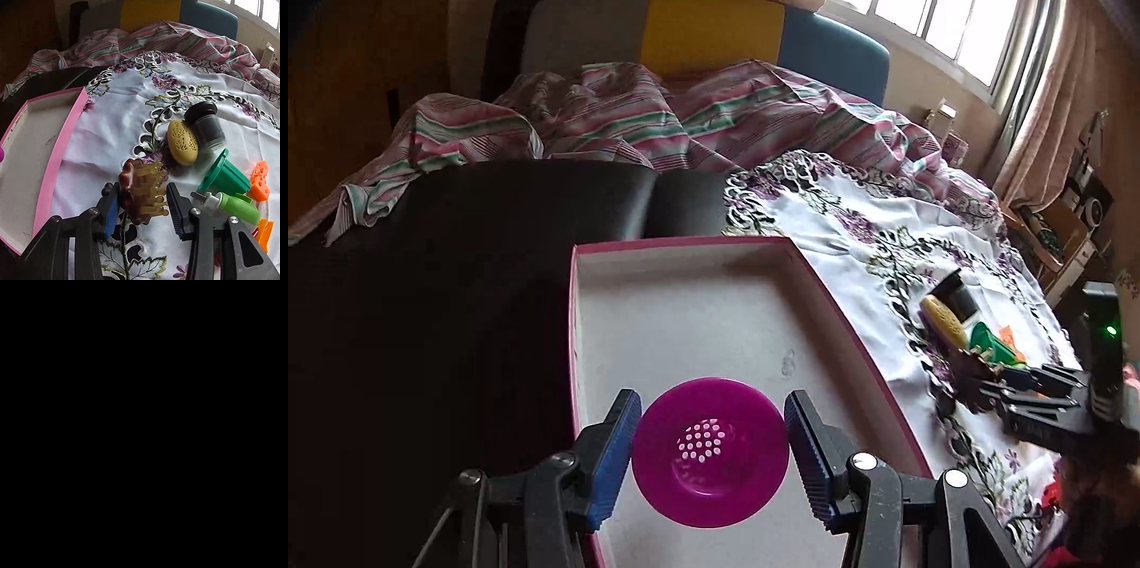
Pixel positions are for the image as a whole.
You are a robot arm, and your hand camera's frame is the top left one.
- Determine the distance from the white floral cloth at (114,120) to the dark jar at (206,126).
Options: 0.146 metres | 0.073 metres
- 0.146 metres
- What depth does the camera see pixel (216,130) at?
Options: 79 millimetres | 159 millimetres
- 159 millimetres
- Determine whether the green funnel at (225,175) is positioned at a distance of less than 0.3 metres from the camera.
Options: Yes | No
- Yes
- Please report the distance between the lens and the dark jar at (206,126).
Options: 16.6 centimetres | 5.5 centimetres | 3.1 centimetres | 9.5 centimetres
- 16.6 centimetres
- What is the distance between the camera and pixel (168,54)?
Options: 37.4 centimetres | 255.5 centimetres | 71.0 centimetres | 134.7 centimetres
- 37.4 centimetres
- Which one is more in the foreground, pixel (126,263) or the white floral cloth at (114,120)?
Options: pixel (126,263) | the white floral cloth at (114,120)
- pixel (126,263)
